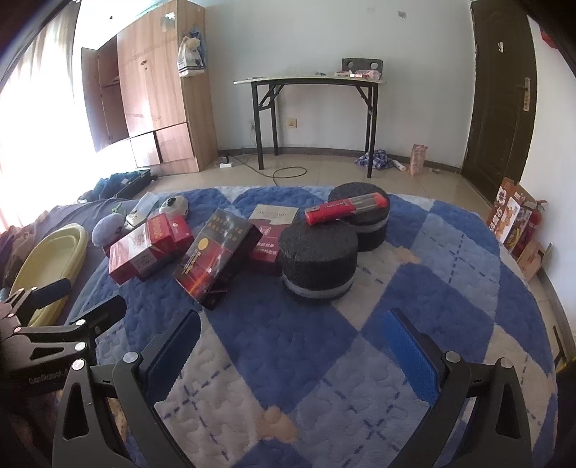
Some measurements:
Distance, the spot at pixel [147, 114] to the tube at [346, 209]? [metres]
Around 1.916 meters.
What depth would a depth sensor at the camera report for the spot at pixel [219, 153]? [metres]
Around 1.875 meters.
What's the range from the camera to the tube at [346, 209]? [metres]
Around 0.203 meters.
What's the distance between the spot at pixel [219, 153] and the spot at pixel [193, 162]? [metres]
Around 0.365 meters.
How far off is the spot at pixel [291, 299] from whoever took this picture? [metres]
Around 0.202 meters.
Identify the one closer to the camera: the spot at pixel [147, 114] or the spot at pixel [149, 325].
The spot at pixel [149, 325].
